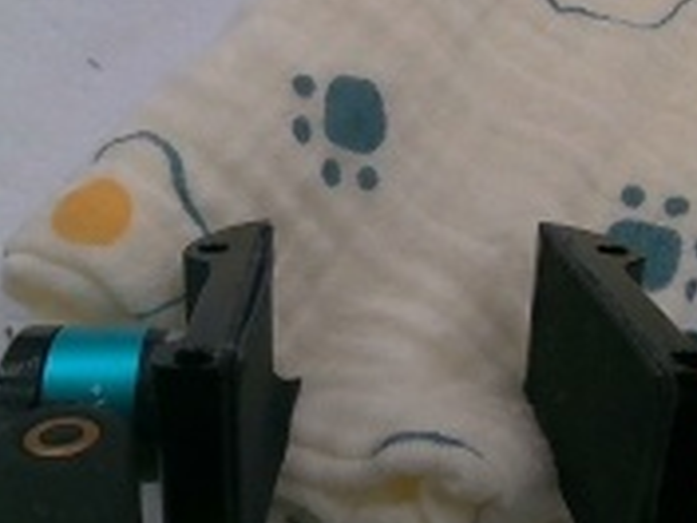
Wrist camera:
the surface at (398, 362) camera distance:
10.0 cm.
the surface at (97, 386) observed depth:
7.9 cm.
the surface at (584, 140) z-depth:
13.4 cm.
